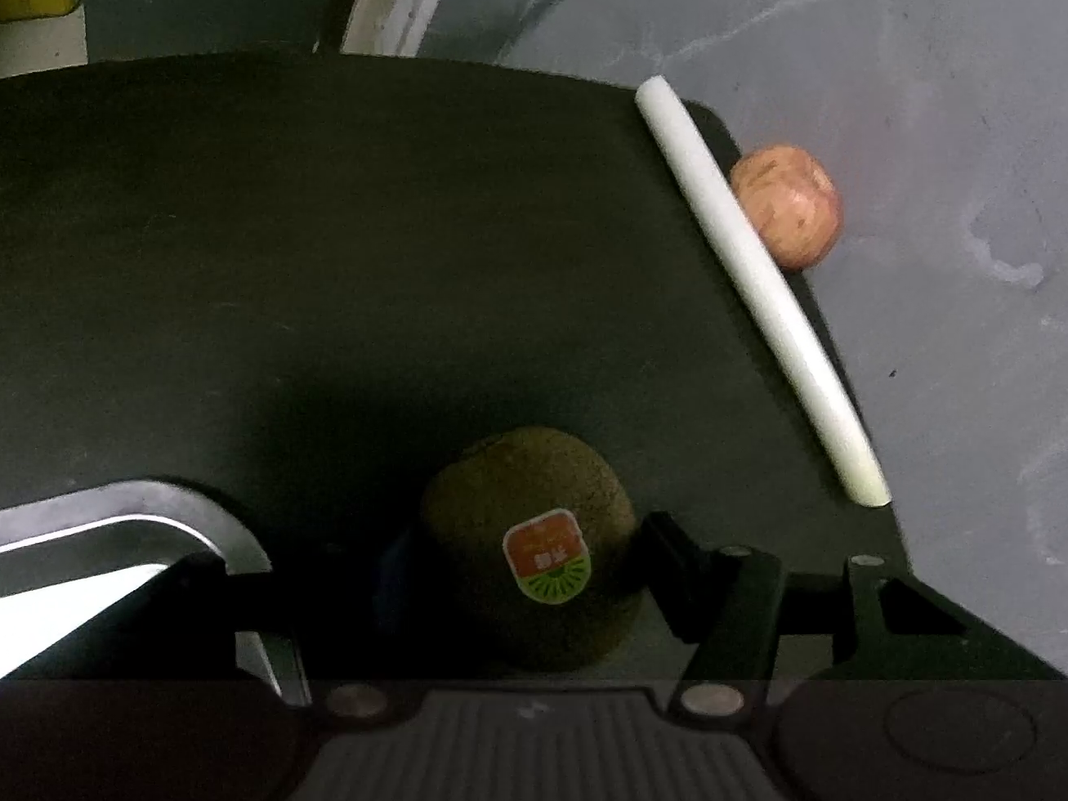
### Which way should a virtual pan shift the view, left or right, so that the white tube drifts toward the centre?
Right

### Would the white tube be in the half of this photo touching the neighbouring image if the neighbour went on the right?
Yes

